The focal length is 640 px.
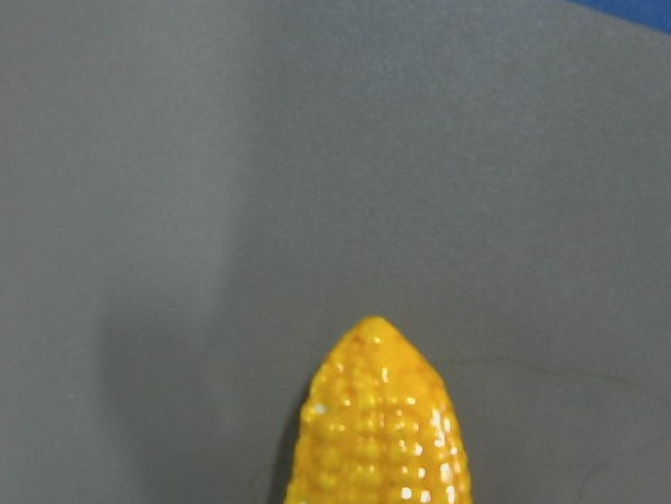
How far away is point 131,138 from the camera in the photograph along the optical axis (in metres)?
0.159

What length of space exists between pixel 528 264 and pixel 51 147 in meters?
0.123

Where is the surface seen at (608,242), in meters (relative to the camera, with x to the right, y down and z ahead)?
(0.069, -0.002, 0.162)

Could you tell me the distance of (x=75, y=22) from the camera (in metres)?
0.156

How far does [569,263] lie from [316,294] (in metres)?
0.064

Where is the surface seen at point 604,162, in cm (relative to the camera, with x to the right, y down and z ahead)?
(6.7, -2.2, 16.0)

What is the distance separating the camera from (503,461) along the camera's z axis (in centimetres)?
16.5

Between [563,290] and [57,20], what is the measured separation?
0.143 metres

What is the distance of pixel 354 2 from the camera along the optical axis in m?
0.157

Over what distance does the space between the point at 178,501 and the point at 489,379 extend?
87mm

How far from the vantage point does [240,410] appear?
0.164 metres

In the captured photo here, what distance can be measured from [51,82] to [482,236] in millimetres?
114

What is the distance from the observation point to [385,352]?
0.140m

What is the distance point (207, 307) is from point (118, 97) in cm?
5.7

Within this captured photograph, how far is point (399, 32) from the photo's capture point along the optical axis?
0.516 feet

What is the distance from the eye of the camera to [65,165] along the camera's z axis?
159 millimetres

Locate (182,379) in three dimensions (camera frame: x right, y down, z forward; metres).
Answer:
(-0.039, 0.033, 0.163)

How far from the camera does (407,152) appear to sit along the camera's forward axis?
159 millimetres
